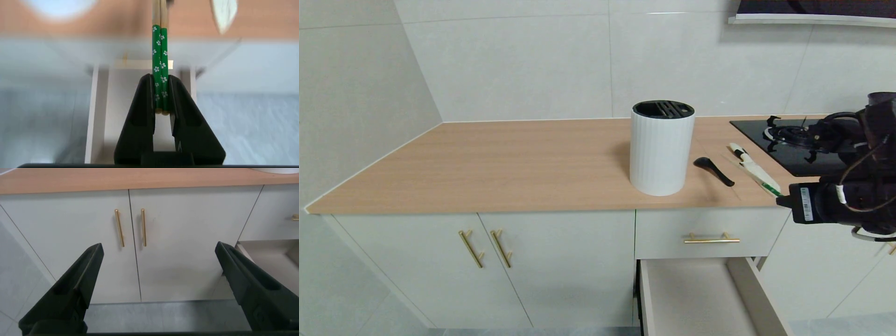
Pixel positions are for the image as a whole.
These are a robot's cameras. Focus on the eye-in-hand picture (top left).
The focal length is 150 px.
Relative to the point at [114, 26], the point at [262, 104] is further back by 677 mm.
Measured from the camera, the farther of the point at [32, 141] and the point at [139, 33] is the point at [32, 141].
Of the point at [171, 15] and the point at [255, 109], the one nearer the lens is the point at [171, 15].
The straight-line distance between the point at [262, 104] and the point at [139, 33] is 1027 mm.
The point at [221, 105] sits 952 mm from the camera.
